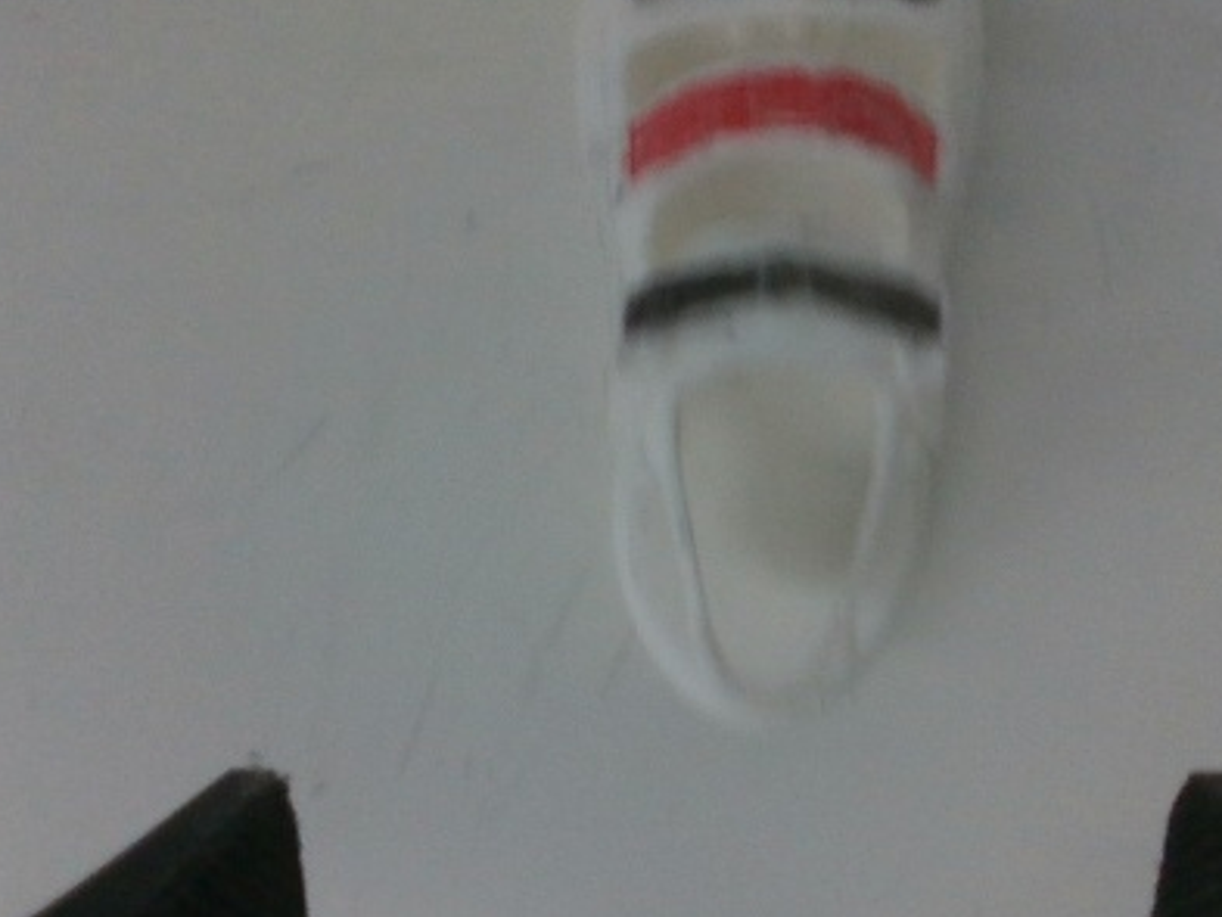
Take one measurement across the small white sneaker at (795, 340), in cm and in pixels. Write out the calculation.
Actual size ~ 4.9 cm
Edges: (617, 340), (949, 340)
Apparent size = 949 - 617 = 332 px
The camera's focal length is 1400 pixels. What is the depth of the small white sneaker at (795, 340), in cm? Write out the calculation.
Depth = focal length * actual size / apparent size = 1400 * 4.9 / 332 = 20.7 cm
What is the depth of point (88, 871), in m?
0.235
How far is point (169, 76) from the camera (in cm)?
21.4
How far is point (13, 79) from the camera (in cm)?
21.4
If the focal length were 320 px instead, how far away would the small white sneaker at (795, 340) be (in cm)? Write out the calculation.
Depth = focal length * actual size / apparent size = 320 * 4.9 / 332 = 4.7 cm
